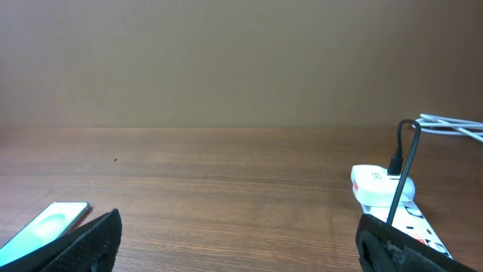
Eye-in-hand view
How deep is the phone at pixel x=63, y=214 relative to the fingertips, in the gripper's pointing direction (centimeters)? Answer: roughly 21.5 centimeters
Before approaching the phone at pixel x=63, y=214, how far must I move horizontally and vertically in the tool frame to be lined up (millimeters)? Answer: 272 millimeters left; 194 millimeters down
